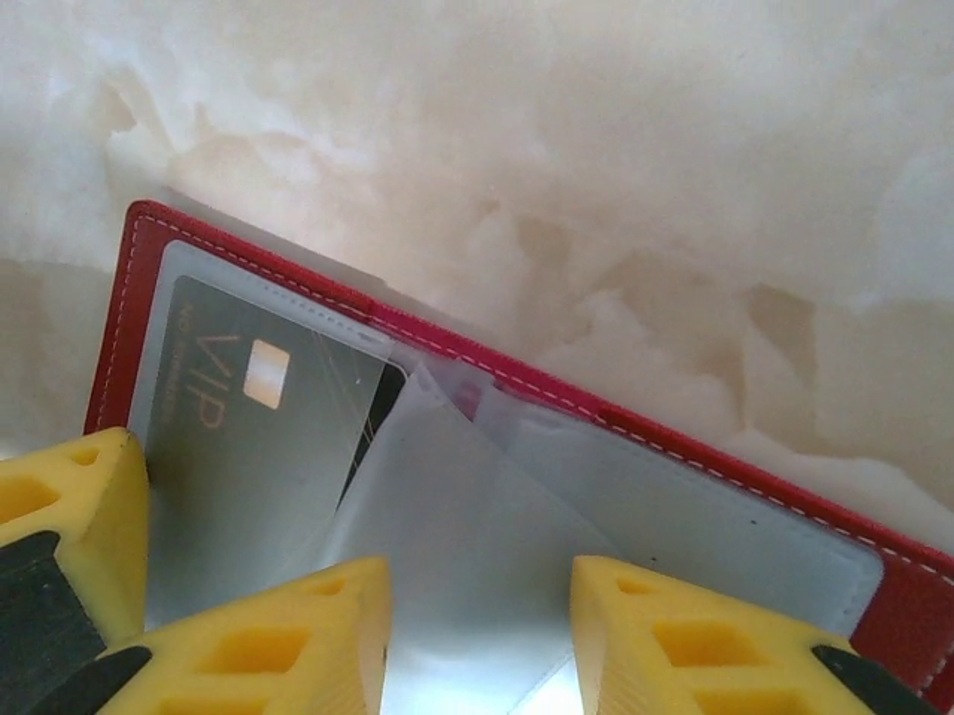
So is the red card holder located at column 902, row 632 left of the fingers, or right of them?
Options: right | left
right
